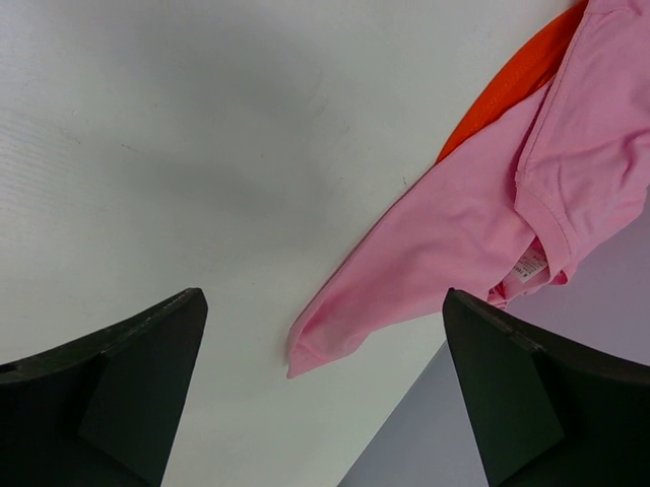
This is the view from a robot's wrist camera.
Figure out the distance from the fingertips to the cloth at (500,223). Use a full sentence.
The cloth at (500,223) is located 220mm from the end effector's fingertips.
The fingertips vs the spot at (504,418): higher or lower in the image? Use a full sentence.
In the image, the fingertips appear higher than the spot at (504,418).
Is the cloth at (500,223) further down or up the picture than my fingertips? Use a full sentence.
The cloth at (500,223) is further up in the picture.
